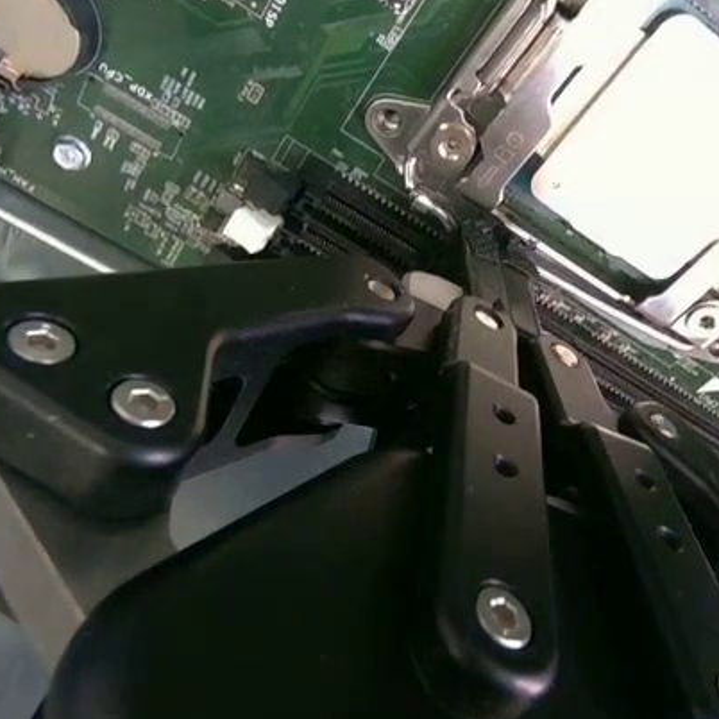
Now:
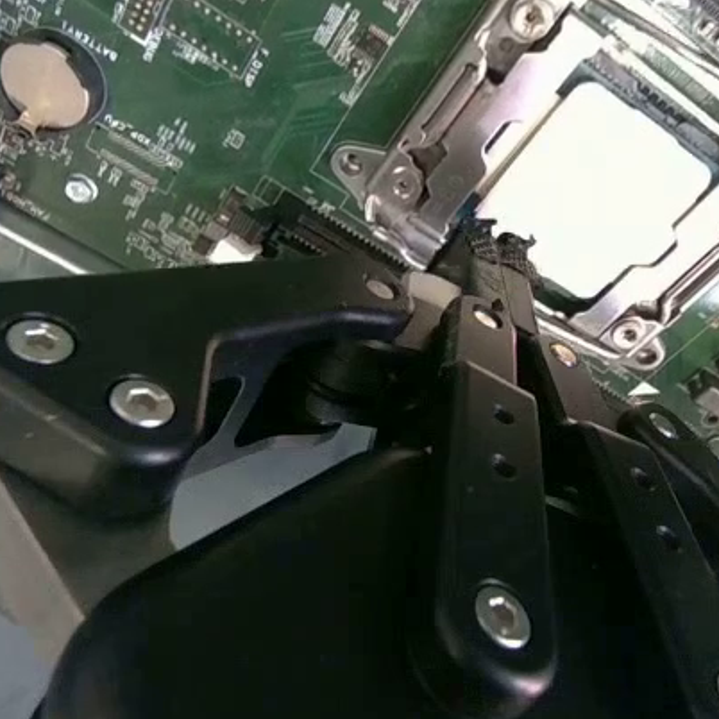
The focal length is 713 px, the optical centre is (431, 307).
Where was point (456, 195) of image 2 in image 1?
[515, 156]
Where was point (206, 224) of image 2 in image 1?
[217, 195]
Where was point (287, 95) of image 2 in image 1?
[315, 38]
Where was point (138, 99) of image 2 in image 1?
[139, 43]
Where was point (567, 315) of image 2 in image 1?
[636, 300]
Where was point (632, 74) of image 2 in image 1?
out of view
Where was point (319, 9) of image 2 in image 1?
out of view
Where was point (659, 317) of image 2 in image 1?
out of view
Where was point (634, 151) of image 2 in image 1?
out of view
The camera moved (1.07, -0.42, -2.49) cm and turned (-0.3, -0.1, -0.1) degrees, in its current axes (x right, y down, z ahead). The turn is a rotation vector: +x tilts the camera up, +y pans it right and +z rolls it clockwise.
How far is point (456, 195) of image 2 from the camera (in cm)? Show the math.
Match in image 1: (515, 156)
Lens distortion: small
With the camera's turn undone = (515, 156) rotated by (0.3, 0.1, 0.1) degrees = (517, 152)
Shift in x = 517 - 456 = 61 px
Pixels from centre = 517 - 431 = 86 px
Depth = (focal length * move right - pixels from centre * move ahead) / shift = (713 * 1.07 - 86 * (-2.49)) / 61 = (762.91 - (-214.14)) / 61 = 977.05 / 61 = 16.0 cm
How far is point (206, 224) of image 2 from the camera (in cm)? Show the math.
Match in image 1: (217, 195)
Lens distortion: small
With the camera's turn undone = (217, 195) rotated by (0.3, 0.1, 0.1) degrees = (218, 191)
Shift in y = 191 - 224 = -33 px
Pixels from centre = 191 - 307 = -116 px
Depth = (focal length * move down - pixels from centre * move ahead) / shift = (713 * (-0.42) - (-116) * (-2.49)) / (-33) = (-299.46 - 288.84) / (-33) = -588.3 / (-33) = 17.8 cm
